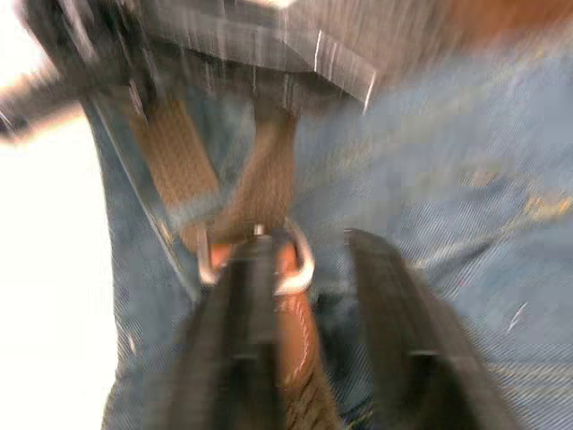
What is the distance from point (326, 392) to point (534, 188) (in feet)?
0.46

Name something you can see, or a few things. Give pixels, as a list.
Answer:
- silver metal buckle (305, 267)

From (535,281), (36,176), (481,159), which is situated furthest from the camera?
(36,176)

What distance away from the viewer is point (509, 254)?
0.15 meters

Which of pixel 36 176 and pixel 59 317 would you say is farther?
pixel 36 176

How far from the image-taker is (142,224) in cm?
18.3

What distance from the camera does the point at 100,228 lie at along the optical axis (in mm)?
188

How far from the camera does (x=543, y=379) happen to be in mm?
123

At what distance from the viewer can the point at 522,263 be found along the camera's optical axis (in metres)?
0.15

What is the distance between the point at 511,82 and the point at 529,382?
0.487ft

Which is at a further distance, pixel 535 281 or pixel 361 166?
pixel 361 166

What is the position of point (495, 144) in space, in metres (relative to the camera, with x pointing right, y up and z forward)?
(0.105, 0.033, 0.174)

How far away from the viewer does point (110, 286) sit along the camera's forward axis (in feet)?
0.56

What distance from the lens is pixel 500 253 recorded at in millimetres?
149

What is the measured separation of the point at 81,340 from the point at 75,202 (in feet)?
0.27

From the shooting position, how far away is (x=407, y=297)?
0.232 ft

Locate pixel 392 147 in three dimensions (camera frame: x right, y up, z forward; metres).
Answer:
(0.055, 0.033, 0.181)

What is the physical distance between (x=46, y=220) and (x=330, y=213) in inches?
6.31
